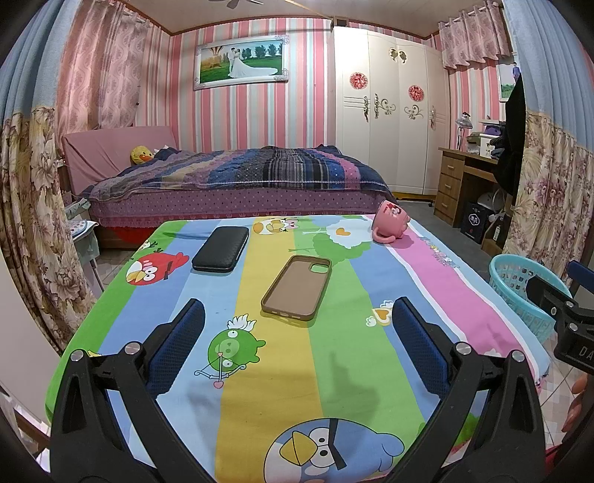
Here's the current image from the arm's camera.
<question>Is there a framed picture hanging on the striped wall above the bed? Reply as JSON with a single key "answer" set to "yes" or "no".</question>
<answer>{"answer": "yes"}</answer>
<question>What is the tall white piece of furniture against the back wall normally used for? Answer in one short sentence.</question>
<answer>It is normally used for storing clothes.</answer>
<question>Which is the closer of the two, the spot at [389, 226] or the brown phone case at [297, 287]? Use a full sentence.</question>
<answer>Between the spot at [389, 226] and the brown phone case at [297, 287], the one closer to the camera is the brown phone case.</answer>
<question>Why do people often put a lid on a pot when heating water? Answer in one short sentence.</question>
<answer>A lid traps heat so the water boils faster.</answer>
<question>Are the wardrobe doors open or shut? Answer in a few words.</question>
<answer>They are shut.</answer>
